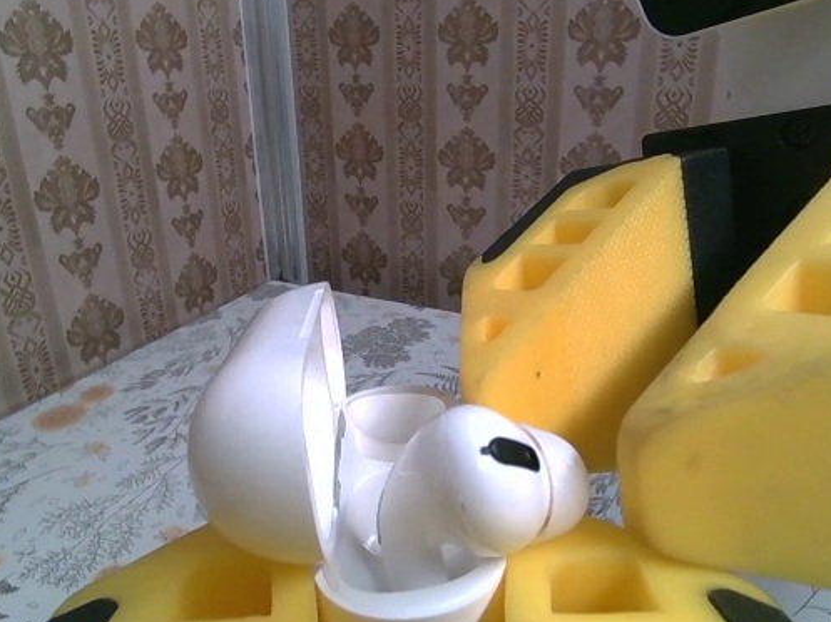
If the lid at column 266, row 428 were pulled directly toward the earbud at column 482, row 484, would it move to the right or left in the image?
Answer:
Right.
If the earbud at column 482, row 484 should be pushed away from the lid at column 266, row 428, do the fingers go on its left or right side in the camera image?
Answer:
Left.
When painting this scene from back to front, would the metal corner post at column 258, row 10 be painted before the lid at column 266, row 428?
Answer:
Yes.
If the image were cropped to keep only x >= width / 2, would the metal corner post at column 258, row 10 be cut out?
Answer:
Yes.
